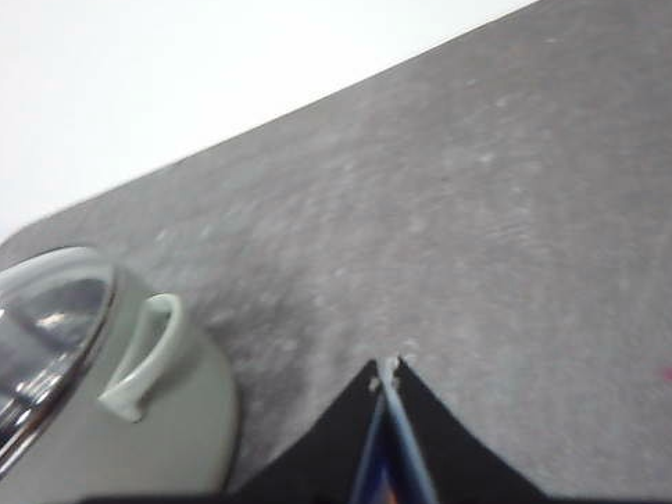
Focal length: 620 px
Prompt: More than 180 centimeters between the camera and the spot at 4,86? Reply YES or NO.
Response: NO

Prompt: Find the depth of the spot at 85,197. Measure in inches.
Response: The camera is 39.8 inches from the spot at 85,197.

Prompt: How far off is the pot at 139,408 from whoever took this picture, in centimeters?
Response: The pot at 139,408 sits about 33.7 centimeters away.

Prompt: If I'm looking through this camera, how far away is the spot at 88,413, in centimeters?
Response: Estimated at 32.2 centimeters.

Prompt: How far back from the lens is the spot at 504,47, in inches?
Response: It's about 25.5 inches away.

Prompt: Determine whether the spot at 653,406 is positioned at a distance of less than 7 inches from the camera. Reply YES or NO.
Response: NO

